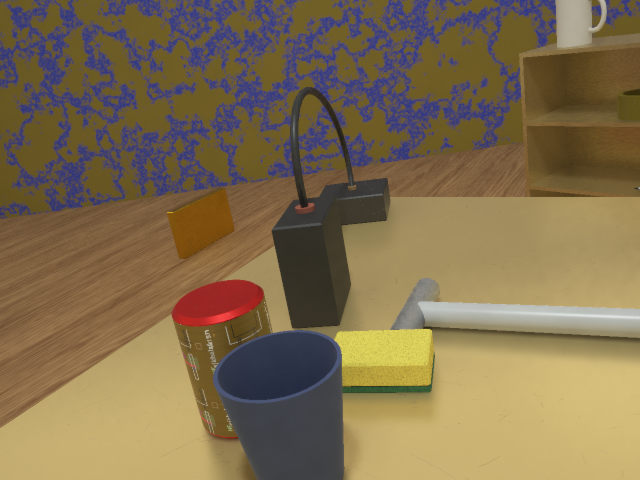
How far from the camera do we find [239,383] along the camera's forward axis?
16.21 inches

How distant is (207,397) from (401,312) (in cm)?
20.8

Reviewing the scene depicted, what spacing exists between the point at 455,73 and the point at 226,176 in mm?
1645

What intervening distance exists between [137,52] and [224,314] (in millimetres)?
3735

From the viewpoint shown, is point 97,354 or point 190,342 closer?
point 190,342

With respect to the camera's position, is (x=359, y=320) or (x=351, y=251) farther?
(x=351, y=251)

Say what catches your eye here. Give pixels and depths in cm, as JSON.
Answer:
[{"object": "cup", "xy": [293, 421], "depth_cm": 35.5}, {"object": "hammer", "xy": [512, 316], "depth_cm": 53.4}]

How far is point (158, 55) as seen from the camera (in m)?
3.765

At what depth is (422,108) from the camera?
373.9cm

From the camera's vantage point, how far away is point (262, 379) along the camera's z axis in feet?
1.398

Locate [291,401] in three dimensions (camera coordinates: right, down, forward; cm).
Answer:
(-1.7, 9.6, 34.8)

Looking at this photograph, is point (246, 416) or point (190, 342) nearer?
point (246, 416)

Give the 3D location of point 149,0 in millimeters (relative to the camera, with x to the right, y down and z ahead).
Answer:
(-1065, -1495, 3651)

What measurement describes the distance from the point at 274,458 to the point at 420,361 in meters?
0.158

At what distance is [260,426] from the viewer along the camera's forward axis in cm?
35.7

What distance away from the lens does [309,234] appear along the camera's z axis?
582mm

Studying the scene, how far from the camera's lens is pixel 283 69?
12.231 feet

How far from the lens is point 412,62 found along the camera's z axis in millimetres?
3646
